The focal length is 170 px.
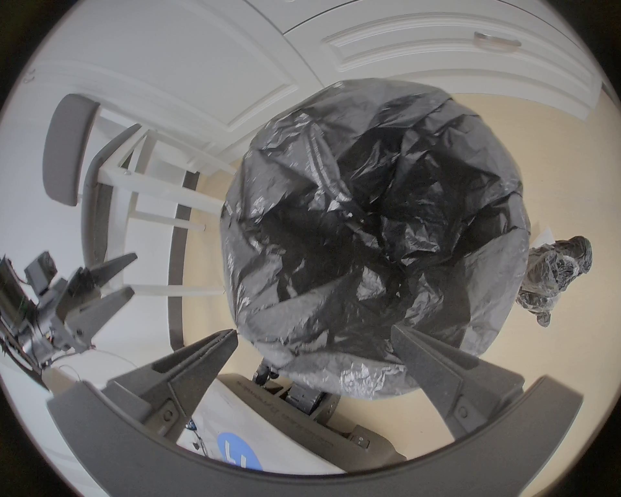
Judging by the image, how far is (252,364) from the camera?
0.471 metres

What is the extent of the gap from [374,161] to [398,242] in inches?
3.48

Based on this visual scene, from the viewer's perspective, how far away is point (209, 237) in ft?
2.306

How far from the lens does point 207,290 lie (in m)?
0.525

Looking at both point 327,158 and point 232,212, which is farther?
point 232,212

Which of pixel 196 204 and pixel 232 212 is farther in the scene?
pixel 196 204

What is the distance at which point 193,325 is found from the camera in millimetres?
737

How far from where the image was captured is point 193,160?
63.0 cm

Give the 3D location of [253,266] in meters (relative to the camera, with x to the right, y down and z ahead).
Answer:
(-0.049, 0.015, 0.140)

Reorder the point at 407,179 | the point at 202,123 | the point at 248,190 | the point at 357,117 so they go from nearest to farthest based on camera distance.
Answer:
the point at 357,117
the point at 407,179
the point at 248,190
the point at 202,123

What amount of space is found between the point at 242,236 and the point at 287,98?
426 mm

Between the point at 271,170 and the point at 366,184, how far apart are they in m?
0.093

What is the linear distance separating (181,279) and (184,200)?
0.830 m

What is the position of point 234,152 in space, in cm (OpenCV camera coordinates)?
(-31.8, -40.1, 60.4)

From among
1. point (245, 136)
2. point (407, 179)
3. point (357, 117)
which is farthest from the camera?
point (245, 136)

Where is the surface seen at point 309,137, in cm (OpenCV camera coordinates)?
(-0.1, -9.8, 13.1)

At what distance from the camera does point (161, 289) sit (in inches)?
15.62

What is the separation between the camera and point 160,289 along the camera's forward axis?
394 mm

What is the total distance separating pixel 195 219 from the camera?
32.89 inches

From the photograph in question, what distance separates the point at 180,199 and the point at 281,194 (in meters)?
0.253

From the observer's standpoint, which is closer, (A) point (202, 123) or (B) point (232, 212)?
(B) point (232, 212)

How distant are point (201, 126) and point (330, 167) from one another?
0.592 meters

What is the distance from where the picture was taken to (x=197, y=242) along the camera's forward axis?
776mm
